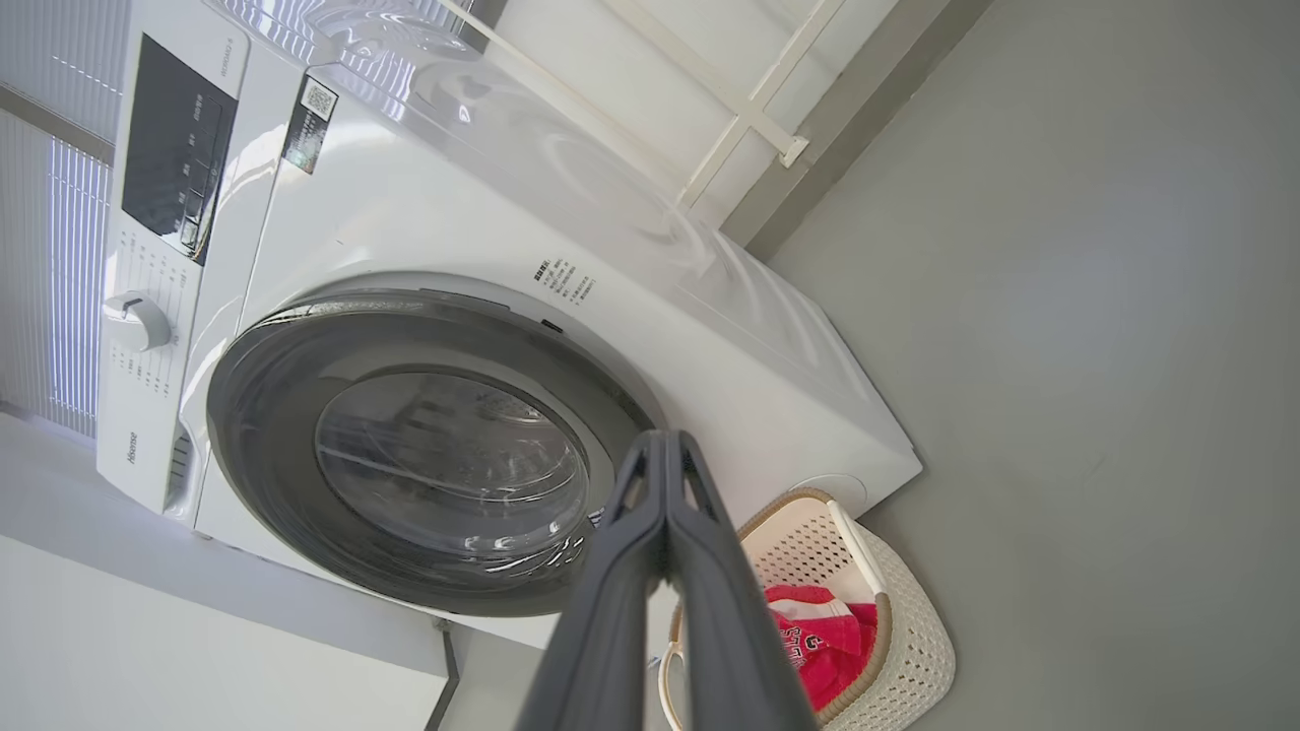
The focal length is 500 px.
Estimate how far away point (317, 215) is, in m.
0.415
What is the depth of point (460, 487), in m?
0.657
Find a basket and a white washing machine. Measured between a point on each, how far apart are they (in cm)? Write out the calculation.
Basket: at (805, 544), depth ≈ 63.1 cm
White washing machine: at (421, 303), depth ≈ 41.3 cm
Offset across the image ≈ 46.9 cm
Depth offset = 63.1 − 41.3 = 21.8 cm
Total distance = √(offset across the image² + depth offset²) = √(46.9² + 21.8²) = 51.7 cm
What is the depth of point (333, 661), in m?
1.740
